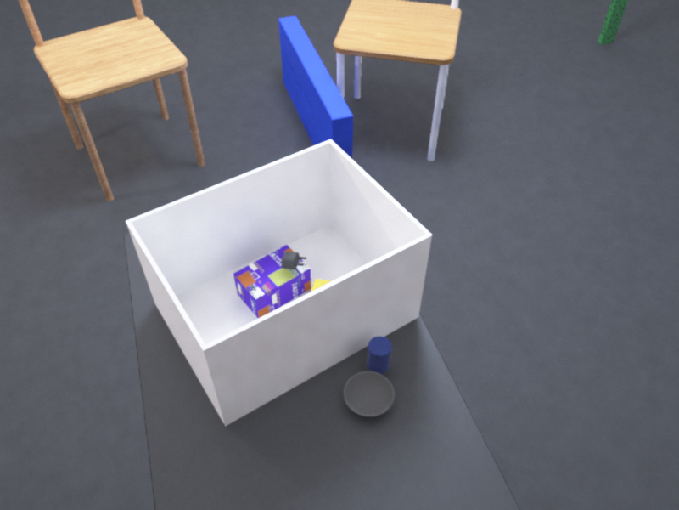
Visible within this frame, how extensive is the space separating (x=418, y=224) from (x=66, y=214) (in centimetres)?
171.7

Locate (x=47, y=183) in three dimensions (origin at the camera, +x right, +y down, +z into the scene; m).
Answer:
(-1.148, -0.282, 2.385)

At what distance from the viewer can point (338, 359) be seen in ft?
3.488

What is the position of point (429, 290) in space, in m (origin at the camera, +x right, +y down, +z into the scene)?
(0.301, 0.117, 2.025)

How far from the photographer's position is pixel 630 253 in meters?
2.139

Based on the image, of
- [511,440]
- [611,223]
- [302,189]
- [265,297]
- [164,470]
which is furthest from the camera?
[611,223]

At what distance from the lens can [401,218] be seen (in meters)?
1.026

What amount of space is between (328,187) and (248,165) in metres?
1.310

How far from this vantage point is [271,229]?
120.0cm

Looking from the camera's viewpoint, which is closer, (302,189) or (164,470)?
(164,470)

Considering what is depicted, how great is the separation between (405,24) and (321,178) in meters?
1.367

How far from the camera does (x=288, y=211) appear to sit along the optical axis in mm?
1195

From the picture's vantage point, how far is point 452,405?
101.6cm

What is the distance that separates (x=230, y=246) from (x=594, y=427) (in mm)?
1171

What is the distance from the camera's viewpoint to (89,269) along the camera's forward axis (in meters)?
2.084

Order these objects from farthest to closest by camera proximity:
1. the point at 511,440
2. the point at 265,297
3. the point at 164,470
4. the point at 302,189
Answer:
1. the point at 511,440
2. the point at 302,189
3. the point at 265,297
4. the point at 164,470

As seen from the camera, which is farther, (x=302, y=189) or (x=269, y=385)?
(x=302, y=189)

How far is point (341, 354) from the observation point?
105.8cm

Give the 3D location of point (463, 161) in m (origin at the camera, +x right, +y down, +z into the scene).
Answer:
(0.508, -0.379, 2.480)

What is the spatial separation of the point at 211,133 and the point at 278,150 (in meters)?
0.317

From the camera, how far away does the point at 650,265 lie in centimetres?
210.2

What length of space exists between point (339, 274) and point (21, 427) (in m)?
1.100
